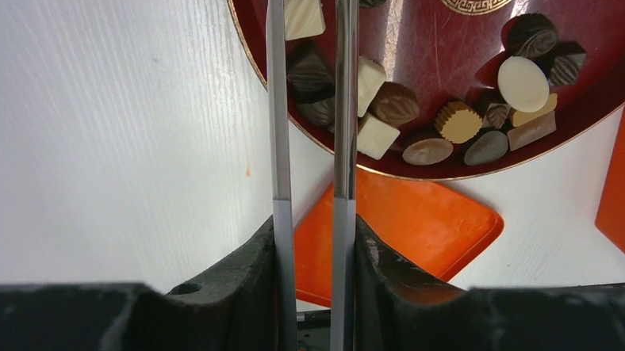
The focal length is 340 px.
Of the orange box at (624,213) and the white square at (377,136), which is farther away from the fingertips on the gripper?
the orange box
As seen in the frame, should the white square be carried up or down to reach the dark red plate at (430,33)?
up
When the orange box at (624,213) is moved to the dark red plate at (430,33), does it go right or left in the photo?
left
